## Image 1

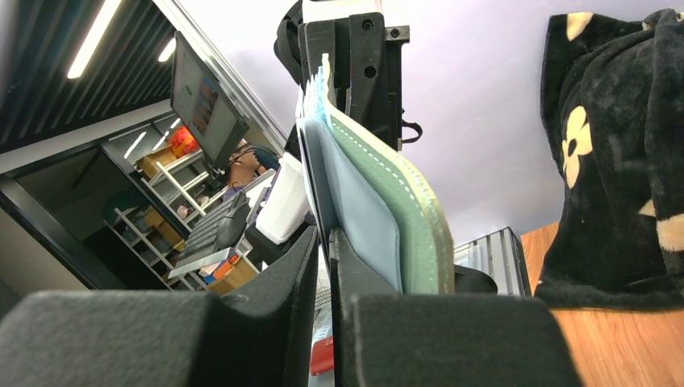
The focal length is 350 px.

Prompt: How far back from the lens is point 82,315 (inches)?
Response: 1.3

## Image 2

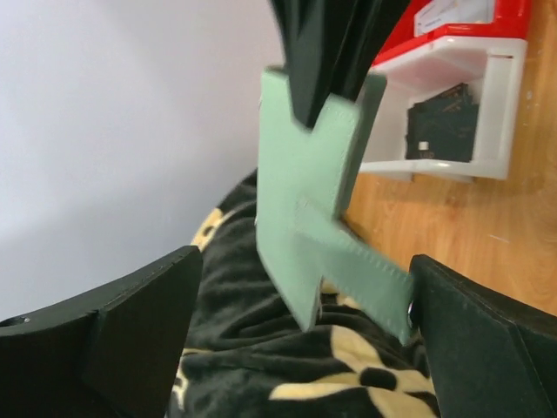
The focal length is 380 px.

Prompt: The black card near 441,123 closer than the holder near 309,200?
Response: no

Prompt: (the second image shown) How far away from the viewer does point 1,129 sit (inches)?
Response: 24.5

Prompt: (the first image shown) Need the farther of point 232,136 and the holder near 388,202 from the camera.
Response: point 232,136

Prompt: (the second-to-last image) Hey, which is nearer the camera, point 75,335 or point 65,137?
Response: point 75,335

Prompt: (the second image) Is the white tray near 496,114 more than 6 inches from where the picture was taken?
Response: yes

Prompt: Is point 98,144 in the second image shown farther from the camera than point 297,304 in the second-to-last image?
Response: yes

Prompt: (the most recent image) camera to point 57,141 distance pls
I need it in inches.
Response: 25.5

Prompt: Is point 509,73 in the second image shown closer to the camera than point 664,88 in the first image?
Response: yes

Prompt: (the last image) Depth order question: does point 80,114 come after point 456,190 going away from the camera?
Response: yes

